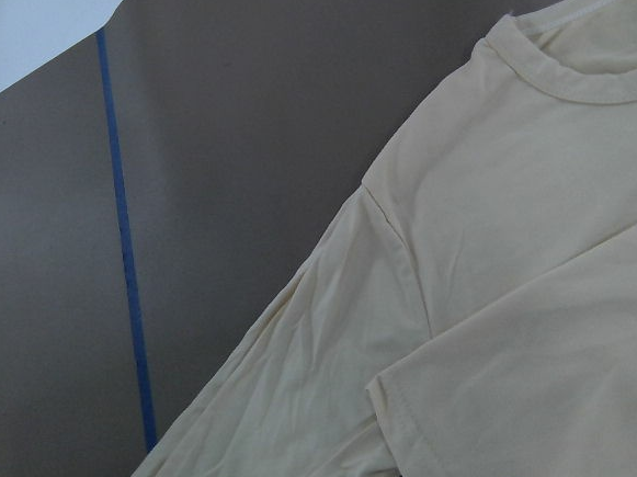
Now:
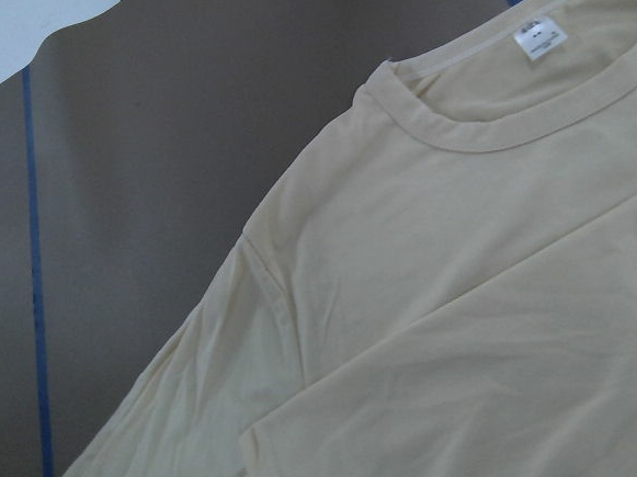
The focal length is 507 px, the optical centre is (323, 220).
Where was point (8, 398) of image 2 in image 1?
[99, 356]
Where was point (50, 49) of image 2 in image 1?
[127, 11]
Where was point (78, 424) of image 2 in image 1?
[181, 379]
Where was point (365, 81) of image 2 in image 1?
[485, 35]
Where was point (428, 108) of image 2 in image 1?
[554, 60]
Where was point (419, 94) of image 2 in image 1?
[541, 48]
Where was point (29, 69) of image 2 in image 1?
[103, 31]
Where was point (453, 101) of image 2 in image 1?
[579, 54]
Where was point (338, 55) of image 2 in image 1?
[450, 11]
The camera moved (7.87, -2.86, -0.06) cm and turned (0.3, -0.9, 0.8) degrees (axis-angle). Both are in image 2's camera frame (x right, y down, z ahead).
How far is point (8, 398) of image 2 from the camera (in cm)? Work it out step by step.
Same point in image 1: (99, 356)
Lens distortion: small
Corrected for the turn = (99, 356) rotated by (-0.3, 0.9, -0.8) degrees = (110, 361)
Shift in x = 110 − 8 = 102 px
Pixels from centre = 110 − 323 = -213 px
Depth = (focal length × move right − pixels from centre × move ahead) / shift = (507 × 7.87 − (-213) × (-0.06)) / 102 = (3990.09 − 12.78) / 102 = 3977.31 / 102 = 39.0 cm
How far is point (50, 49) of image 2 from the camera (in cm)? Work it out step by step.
Same point in image 1: (127, 11)
Lens distortion: small
Corrected for the turn = (127, 11) rotated by (-0.3, 0.9, -0.8) degrees = (134, 18)
Shift in x = 134 − 50 = 84 px
Pixels from centre = 134 − 323 = -189 px
Depth = (focal length × move right − pixels from centre × move ahead) / shift = (507 × 7.87 − (-189) × (-0.06)) / 84 = (3990.09 − 11.34) / 84 = 3978.75 / 84 = 47.4 cm
